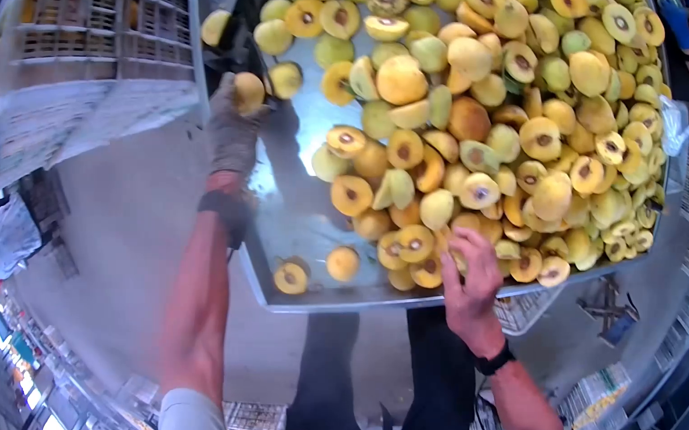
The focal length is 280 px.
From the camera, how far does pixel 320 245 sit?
573mm

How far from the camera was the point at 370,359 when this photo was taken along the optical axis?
1257 mm

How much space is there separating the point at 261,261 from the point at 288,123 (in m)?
0.309

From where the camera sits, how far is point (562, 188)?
1.113 ft

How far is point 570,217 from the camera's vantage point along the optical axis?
404 millimetres

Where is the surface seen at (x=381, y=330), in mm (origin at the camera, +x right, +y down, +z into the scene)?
(185, 581, 1304)

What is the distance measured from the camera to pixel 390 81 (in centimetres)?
36.7

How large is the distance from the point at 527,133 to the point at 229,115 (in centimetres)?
45.2

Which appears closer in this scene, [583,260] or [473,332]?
[473,332]

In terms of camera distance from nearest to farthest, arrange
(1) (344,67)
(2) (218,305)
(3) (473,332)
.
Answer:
(2) (218,305) → (3) (473,332) → (1) (344,67)

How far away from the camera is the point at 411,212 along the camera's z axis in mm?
475

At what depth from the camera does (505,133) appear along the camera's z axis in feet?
1.210

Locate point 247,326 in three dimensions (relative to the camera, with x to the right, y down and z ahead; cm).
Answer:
(-60.6, 68.3, 153.9)

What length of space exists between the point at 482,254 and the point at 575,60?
36.2 cm

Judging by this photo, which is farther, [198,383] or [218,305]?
[218,305]

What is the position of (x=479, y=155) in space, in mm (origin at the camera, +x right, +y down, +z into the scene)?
(204, -91, 379)

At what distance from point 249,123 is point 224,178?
8.7 cm

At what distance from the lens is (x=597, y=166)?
0.319 metres

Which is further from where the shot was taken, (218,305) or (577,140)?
(577,140)

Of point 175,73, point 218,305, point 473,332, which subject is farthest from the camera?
point 175,73

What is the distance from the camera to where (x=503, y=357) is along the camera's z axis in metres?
0.301

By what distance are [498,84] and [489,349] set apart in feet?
1.266

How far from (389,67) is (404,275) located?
384 millimetres
